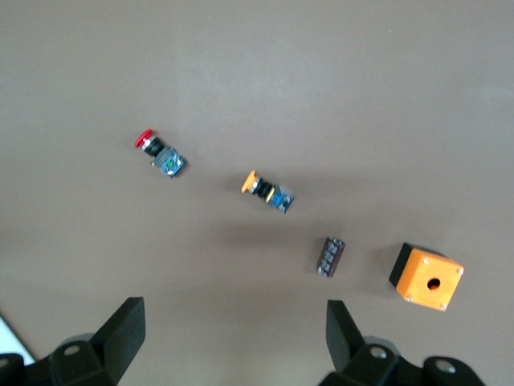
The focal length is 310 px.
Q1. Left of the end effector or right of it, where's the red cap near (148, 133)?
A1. left

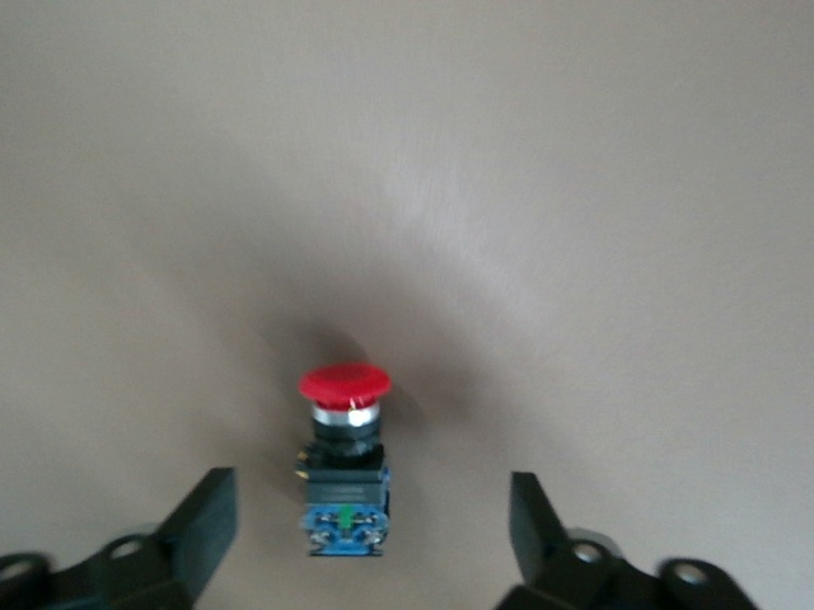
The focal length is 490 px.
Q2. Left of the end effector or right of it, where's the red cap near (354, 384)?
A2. left

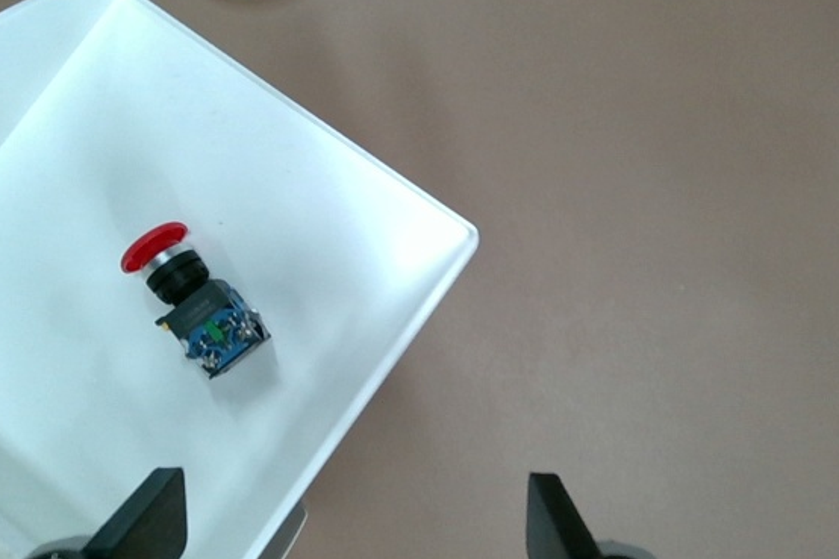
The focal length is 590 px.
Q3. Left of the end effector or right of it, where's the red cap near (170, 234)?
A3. left

